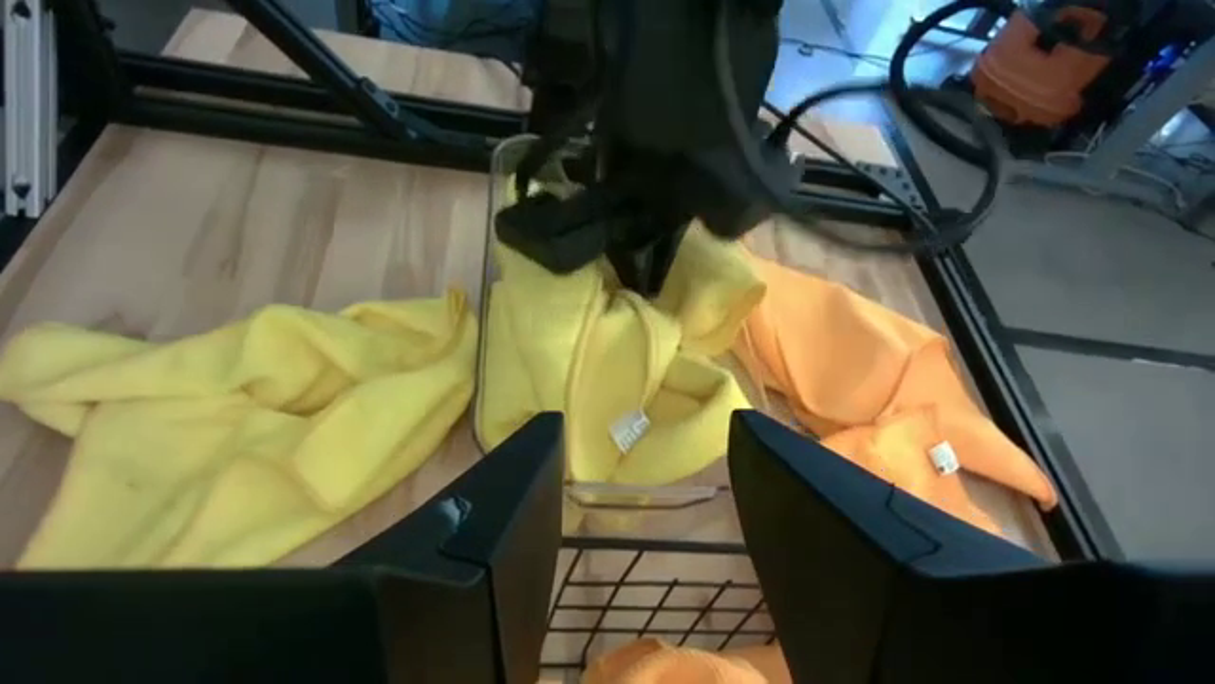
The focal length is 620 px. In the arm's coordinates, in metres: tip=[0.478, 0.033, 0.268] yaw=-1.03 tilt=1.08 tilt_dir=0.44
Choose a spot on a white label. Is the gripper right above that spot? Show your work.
White label: at (944, 456)
Where the gripper would land: below the picture
Error right in the picture ≈ 0.290 m
Error up in the picture ≈ 0.171 m
Picture right, in the arm's axes = (cos(yaw), sin(yaw)) = (cos(-1.03), sin(-1.03)) = (0.515, -0.857)
Picture up, in the arm's axes = (-sin(yaw), cos(yaw)) = (0.857, 0.515)
Move = error right * picture right + error up * picture up = 0.290 * (0.515, -0.857) + 0.171 * (0.857, 0.515) = (0.296, -0.160) m
Goal = tip + move = (0.478, 0.033) + (0.296, -0.160) = (0.774, -0.127) m
Distance to move = sqrt(0.296^2 + (-0.160)^2) = 0.336 m
Lined up (within 0.02 m)? 0.336 >= 0.02, so no
